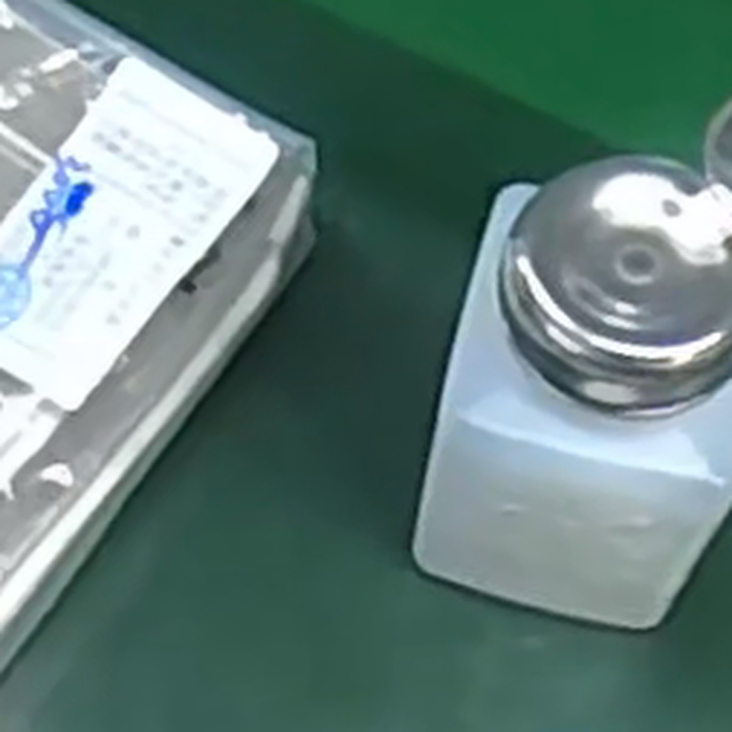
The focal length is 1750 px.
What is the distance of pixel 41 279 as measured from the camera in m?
0.35

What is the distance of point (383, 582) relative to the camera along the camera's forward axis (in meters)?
0.36

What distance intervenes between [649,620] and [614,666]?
0.01m

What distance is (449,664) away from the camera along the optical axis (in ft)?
1.18

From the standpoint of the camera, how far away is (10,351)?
34.5 cm

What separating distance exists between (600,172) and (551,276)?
0.058 feet

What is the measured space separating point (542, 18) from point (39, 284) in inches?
5.76

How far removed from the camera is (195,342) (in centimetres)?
35.4

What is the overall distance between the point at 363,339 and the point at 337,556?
0.158 ft

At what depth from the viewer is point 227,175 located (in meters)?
0.36

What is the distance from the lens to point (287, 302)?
1.254 feet

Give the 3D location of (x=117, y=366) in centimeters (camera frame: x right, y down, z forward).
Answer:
(-4.9, 0.0, 34.5)

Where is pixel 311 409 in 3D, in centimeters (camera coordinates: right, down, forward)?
(-1.2, 0.9, 37.7)

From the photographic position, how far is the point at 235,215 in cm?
35.5

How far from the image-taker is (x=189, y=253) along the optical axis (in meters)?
0.35

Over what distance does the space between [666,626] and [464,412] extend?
0.298ft

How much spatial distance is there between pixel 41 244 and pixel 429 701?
122mm

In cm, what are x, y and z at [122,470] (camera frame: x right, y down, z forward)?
(-4.9, 2.1, 35.4)
